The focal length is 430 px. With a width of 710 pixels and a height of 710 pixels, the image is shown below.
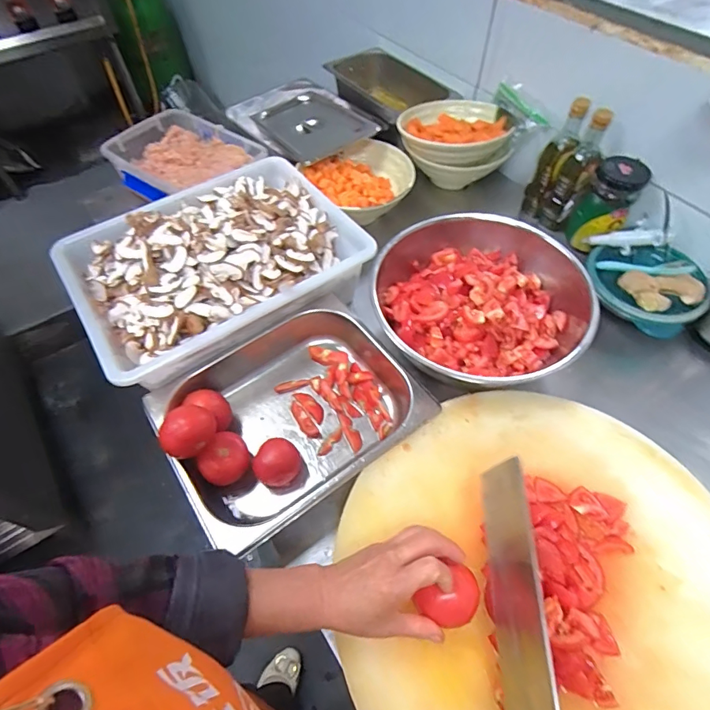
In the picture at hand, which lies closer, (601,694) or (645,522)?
(601,694)

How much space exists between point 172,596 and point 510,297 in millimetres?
560

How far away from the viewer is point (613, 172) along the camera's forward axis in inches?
27.69

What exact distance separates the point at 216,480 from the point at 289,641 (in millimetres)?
786

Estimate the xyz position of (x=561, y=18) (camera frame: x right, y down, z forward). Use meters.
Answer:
(0.348, -0.568, 0.733)

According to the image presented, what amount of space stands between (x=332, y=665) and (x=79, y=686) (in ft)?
3.567

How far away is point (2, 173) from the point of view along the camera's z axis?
2114 millimetres

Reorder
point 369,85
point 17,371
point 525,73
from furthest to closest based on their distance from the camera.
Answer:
1. point 17,371
2. point 369,85
3. point 525,73

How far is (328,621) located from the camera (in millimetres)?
393

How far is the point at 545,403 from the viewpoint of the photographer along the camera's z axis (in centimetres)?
57.8

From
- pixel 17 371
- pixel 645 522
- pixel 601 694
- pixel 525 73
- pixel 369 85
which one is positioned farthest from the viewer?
pixel 17 371

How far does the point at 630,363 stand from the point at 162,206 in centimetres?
87.8

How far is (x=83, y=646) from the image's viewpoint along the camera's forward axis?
0.218 m

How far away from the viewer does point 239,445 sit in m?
0.587

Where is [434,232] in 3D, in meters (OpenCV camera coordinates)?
(0.132, -0.202, 0.717)

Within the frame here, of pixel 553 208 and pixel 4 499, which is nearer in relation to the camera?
pixel 553 208

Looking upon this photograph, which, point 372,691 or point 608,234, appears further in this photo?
point 608,234

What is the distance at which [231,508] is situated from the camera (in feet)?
1.856

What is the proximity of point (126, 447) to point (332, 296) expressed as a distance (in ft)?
3.559

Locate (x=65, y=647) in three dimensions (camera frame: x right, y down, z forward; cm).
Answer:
(-14.1, 14.2, 21.1)

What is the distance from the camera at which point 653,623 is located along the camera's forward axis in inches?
17.34

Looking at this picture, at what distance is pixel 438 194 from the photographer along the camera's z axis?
0.977 meters

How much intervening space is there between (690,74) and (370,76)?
72.6cm
